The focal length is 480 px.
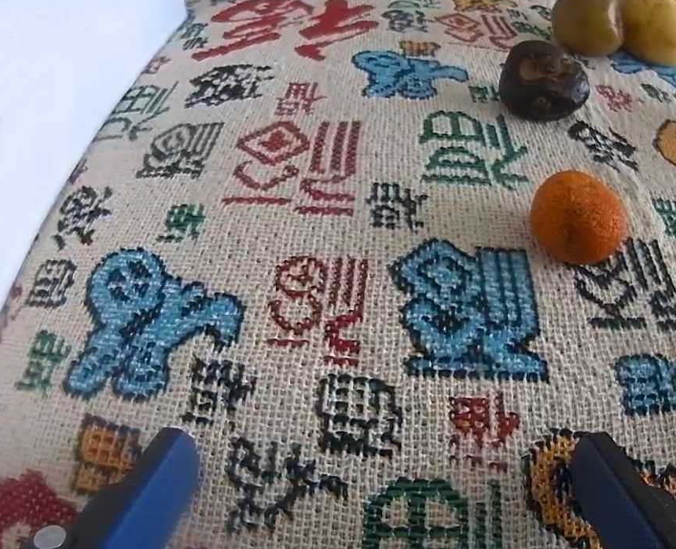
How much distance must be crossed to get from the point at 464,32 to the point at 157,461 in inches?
11.13

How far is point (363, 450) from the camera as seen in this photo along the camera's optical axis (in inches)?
4.36

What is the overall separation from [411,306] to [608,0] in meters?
0.24

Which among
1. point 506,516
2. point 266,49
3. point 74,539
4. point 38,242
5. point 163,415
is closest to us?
point 74,539

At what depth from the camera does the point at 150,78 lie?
252mm

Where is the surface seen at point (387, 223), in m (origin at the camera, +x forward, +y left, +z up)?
(0.160, -0.016, 0.017)

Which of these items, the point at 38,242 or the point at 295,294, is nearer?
the point at 295,294

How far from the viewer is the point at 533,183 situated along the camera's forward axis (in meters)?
0.17

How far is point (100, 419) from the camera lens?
4.69 inches

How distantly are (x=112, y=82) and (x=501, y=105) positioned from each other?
198 mm

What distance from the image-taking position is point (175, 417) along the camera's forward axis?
0.12 m

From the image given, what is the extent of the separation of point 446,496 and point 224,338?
0.07m

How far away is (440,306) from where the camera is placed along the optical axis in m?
0.14

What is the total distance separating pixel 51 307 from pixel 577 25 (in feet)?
0.98

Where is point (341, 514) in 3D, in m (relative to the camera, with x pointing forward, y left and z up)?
(0.101, 0.000, -0.054)

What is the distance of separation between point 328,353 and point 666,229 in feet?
0.44

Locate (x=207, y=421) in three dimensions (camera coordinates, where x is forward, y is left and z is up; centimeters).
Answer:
(11.8, 3.4, -3.7)

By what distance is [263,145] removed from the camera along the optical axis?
0.19 m

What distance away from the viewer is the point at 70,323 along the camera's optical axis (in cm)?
14.2

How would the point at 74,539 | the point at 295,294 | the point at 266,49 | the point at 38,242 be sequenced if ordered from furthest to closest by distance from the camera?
the point at 266,49
the point at 38,242
the point at 295,294
the point at 74,539

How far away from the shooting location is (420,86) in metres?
0.22

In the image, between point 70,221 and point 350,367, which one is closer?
point 350,367

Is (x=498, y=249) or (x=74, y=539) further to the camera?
(x=498, y=249)
